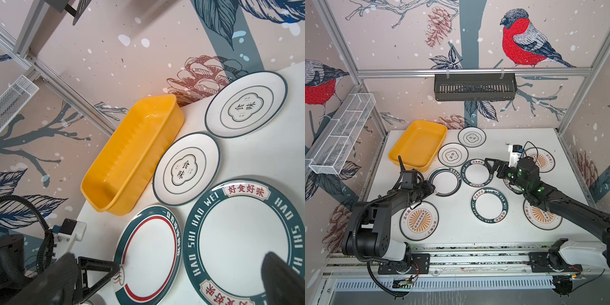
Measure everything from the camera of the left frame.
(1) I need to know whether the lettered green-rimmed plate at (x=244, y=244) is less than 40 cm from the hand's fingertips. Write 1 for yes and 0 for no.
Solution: 1
